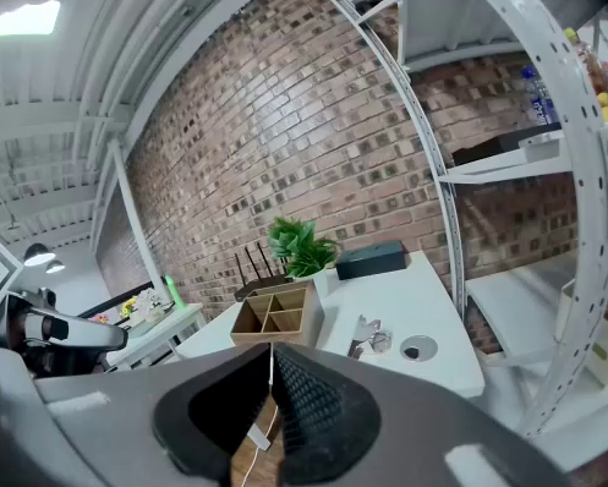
<question>As seen in the photo, which lies farther from the camera: the point at (x=344, y=342) or the point at (x=219, y=219)?
a. the point at (x=219, y=219)
b. the point at (x=344, y=342)</question>
<answer>a</answer>
<question>I'd like to know the distance between the point at (x=219, y=219) and the container seen at (x=275, y=312).
a. 339 mm
b. 536 mm
c. 1341 mm
d. 848 mm</question>
<answer>d</answer>
<question>Less than 300 mm from the camera: is that where the container seen at (x=275, y=312) is?
a. No
b. Yes</question>
<answer>a</answer>
<question>Estimate the camera's range to the point at (x=269, y=204).
a. 1298 mm
b. 421 mm
c. 892 mm
d. 612 mm</question>
<answer>c</answer>
<question>how far away is the point at (x=269, y=204) from the point at (x=185, y=242)
a. 1462 mm
b. 843 mm
c. 2535 mm
d. 486 mm</question>
<answer>b</answer>
